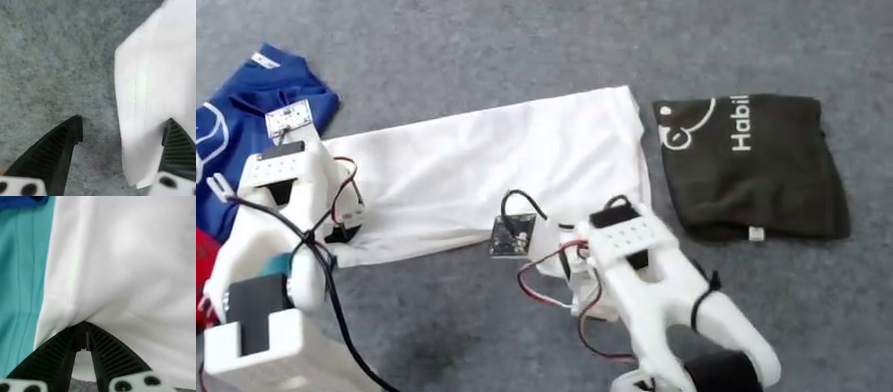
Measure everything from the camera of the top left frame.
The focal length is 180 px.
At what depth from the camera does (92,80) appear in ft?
0.34

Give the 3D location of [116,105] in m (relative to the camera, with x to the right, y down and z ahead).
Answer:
(0.011, 0.004, 0.109)

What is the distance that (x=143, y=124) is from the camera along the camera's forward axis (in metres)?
0.11

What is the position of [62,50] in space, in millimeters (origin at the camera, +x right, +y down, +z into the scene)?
(-18, -24, 95)

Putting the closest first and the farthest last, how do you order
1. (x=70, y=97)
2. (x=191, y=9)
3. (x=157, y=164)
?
(x=191, y=9), (x=70, y=97), (x=157, y=164)

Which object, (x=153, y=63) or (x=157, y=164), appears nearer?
(x=153, y=63)

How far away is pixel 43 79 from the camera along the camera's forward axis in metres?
0.10

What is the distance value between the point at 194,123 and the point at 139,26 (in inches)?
2.57

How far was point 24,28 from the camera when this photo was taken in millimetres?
90

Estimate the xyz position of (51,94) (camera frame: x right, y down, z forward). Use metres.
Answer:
(-0.027, -0.002, 0.108)

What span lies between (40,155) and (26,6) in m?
0.07

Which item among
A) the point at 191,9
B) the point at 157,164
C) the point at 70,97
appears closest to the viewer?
the point at 191,9

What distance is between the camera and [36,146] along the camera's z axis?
95 millimetres

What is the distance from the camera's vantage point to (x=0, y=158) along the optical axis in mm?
140

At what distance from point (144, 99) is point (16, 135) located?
88 millimetres

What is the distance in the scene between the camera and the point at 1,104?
115 mm

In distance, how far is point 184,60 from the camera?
93 millimetres

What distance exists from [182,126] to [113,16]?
0.07 m

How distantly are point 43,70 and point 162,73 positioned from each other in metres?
0.06

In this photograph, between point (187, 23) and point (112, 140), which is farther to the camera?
point (112, 140)

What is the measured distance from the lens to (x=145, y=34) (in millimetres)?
88

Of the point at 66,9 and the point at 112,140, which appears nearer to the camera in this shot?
the point at 66,9

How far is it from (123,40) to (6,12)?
0.06 m
